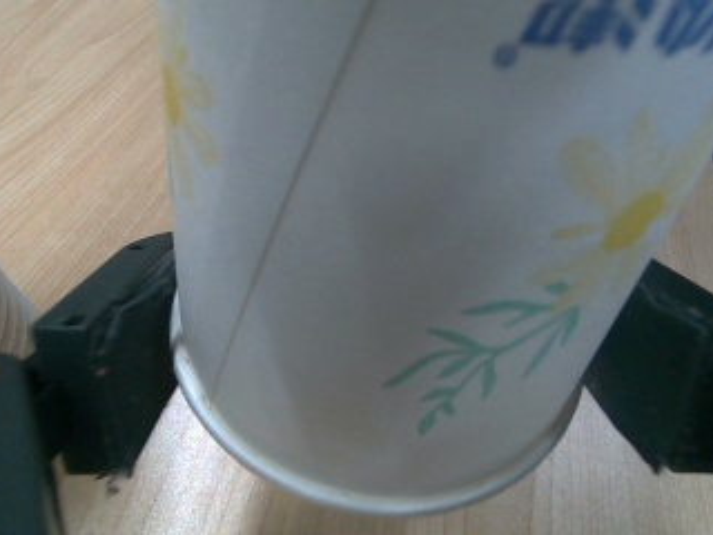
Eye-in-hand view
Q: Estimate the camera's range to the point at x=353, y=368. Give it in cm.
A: Around 5.8 cm.
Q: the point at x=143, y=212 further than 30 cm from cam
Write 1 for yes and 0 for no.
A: 0
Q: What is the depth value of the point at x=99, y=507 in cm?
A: Around 13.0 cm.
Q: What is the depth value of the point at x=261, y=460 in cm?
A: Around 7.2 cm.
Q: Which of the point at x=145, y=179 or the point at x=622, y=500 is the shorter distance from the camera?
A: The point at x=622, y=500.
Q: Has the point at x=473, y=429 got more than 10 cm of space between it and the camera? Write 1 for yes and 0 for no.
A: 0
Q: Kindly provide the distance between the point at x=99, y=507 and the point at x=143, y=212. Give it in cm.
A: Around 11.0 cm.
